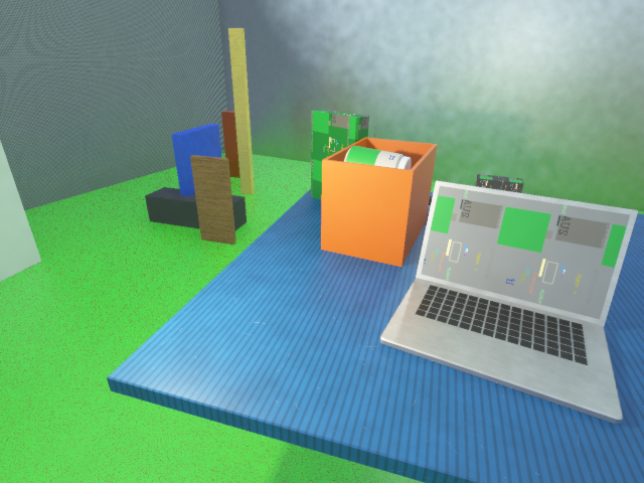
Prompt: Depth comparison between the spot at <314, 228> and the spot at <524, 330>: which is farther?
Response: spot at <314, 228>

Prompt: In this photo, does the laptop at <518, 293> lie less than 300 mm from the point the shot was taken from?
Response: no

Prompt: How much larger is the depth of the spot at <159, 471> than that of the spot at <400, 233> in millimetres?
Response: 431

